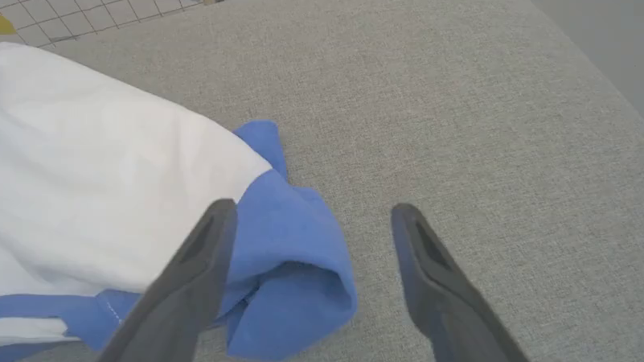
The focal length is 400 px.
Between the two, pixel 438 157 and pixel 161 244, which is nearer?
pixel 161 244

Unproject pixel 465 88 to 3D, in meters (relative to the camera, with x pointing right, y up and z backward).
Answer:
(0.100, 0.064, -0.282)

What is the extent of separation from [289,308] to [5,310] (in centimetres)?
14.6

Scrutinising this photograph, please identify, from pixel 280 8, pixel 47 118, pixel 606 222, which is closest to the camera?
pixel 606 222

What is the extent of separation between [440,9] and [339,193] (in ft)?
0.654

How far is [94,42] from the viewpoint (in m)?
0.350

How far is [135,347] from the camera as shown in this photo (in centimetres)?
6.4

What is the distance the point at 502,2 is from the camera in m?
0.344

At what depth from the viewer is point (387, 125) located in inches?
10.39

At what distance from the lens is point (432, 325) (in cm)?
8.1

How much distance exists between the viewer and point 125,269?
0.191m

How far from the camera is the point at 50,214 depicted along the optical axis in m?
0.217

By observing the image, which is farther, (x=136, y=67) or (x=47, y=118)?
(x=136, y=67)

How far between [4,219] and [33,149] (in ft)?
0.162

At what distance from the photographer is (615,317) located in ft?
0.657

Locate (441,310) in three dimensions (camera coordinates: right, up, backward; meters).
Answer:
(0.023, -0.025, -0.077)

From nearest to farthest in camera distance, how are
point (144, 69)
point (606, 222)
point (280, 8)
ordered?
1. point (606, 222)
2. point (144, 69)
3. point (280, 8)

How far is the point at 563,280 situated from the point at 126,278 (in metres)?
0.220

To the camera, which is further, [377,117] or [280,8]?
[280,8]

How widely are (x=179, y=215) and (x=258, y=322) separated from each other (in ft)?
0.249

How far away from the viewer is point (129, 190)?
21.8 cm

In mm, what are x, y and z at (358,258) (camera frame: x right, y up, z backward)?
(20, -42, -216)
